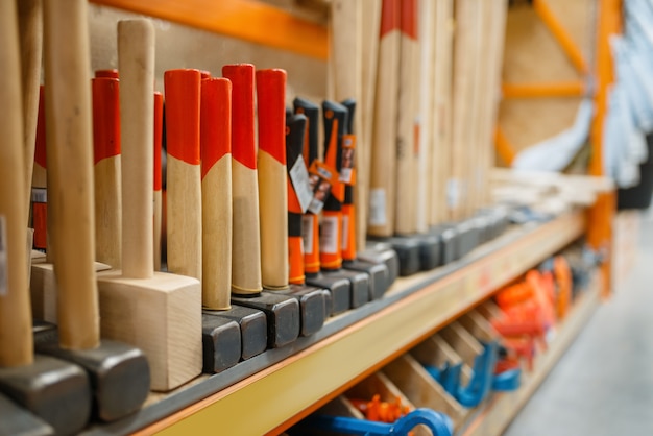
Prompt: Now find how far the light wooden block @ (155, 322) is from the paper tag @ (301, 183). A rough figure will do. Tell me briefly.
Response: Approximately 29 centimeters.

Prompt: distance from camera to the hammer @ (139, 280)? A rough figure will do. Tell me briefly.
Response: Maybe 82 centimeters.

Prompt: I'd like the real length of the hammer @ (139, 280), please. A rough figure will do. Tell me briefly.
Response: Around 32 centimeters, longest side.

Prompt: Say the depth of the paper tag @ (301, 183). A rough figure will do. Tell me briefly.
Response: Approximately 103 centimeters.

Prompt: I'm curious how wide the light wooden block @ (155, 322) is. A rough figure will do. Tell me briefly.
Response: About 8 centimeters.

